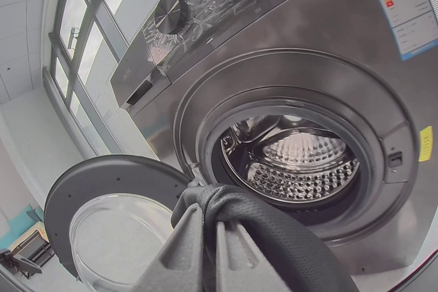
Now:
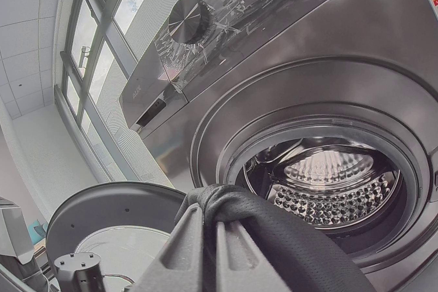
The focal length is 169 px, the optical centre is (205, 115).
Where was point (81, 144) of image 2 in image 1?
[71, 126]
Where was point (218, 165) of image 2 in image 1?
[197, 138]
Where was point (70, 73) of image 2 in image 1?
[59, 54]
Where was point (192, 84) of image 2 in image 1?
[174, 68]
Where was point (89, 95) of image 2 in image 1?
[78, 77]
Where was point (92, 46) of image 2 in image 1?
[81, 27]
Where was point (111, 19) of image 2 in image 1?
[100, 0]
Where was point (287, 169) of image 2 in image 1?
[266, 149]
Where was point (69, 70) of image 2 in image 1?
[58, 52]
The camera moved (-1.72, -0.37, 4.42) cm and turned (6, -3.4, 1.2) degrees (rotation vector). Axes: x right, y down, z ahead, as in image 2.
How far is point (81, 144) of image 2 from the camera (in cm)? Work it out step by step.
In image 1: (71, 126)
Lens distortion: too large to triangulate
Depth ≈ 312.9 cm
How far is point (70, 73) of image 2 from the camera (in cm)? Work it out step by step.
In image 1: (59, 54)
Lens distortion: too large to triangulate
Depth ≈ 240.1 cm
